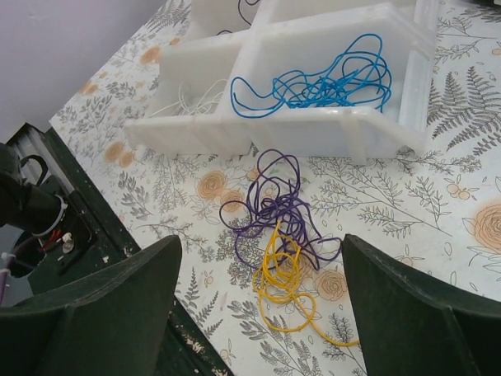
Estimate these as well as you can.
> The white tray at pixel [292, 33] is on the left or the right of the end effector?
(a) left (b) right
b
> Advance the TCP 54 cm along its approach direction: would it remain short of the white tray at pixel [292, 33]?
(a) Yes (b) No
b
